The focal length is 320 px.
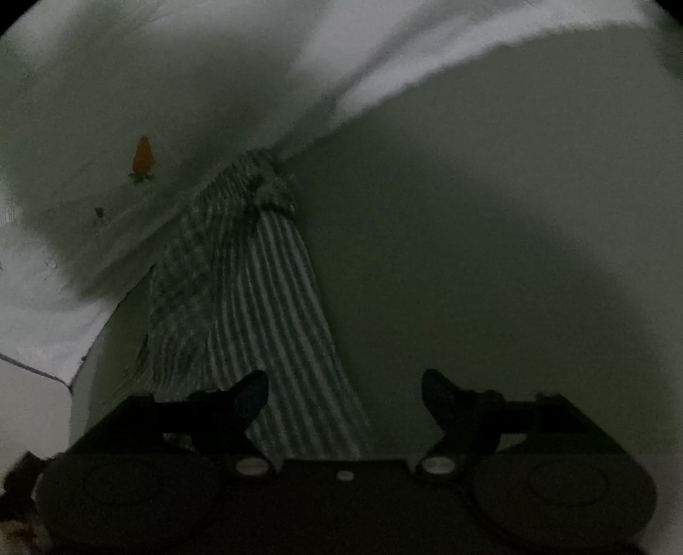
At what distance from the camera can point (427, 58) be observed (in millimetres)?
289

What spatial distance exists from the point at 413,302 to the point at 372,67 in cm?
28.4

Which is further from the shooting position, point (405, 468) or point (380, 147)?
point (380, 147)

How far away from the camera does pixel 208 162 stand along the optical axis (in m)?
0.350

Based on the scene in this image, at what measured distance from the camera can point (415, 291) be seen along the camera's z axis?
20.3 cm

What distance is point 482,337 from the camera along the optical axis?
0.167m

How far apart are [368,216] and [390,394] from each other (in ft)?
0.478

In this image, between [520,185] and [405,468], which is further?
[520,185]

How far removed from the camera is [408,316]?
0.649 feet

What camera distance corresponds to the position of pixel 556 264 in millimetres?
158

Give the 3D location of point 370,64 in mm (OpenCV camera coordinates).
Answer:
(25, -266, 291)

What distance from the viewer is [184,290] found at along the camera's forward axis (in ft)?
0.838

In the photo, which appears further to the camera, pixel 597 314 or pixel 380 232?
pixel 380 232

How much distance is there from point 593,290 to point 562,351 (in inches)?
1.62

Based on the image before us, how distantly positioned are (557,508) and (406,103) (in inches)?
14.58

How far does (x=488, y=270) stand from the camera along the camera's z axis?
182 mm

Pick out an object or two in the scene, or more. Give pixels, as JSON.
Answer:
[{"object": "striped cuff", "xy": [277, 308]}]

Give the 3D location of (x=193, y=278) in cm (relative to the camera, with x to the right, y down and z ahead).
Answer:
(-13.9, -1.7, 25.9)
